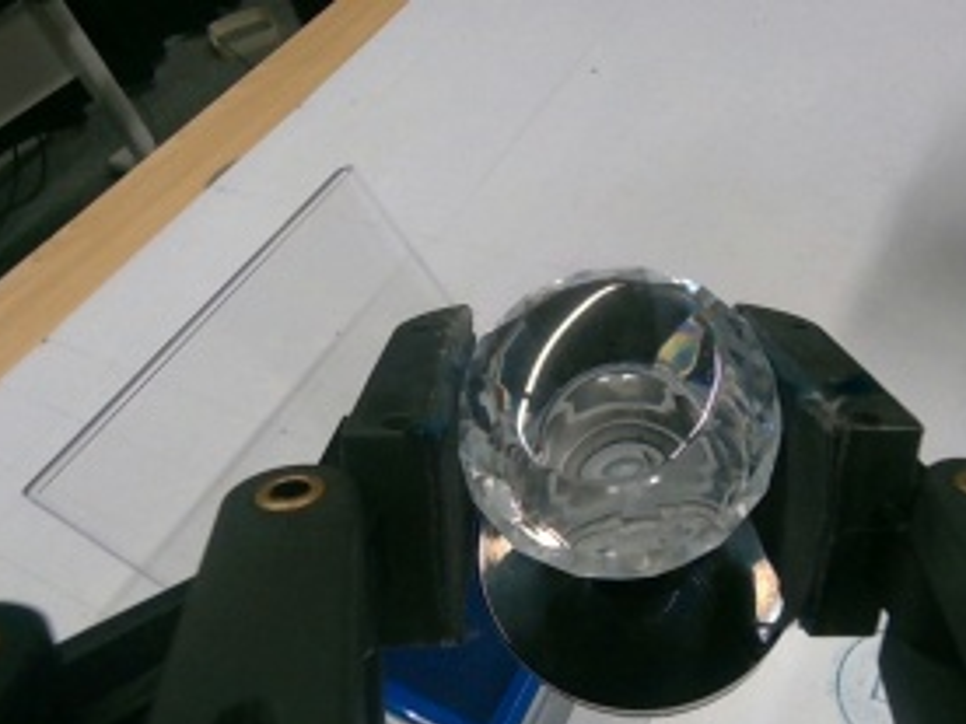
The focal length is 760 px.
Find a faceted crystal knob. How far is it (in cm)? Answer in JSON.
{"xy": [617, 396], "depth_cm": 9.9}
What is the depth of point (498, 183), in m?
0.384
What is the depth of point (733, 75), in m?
0.410
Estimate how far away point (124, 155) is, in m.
1.706
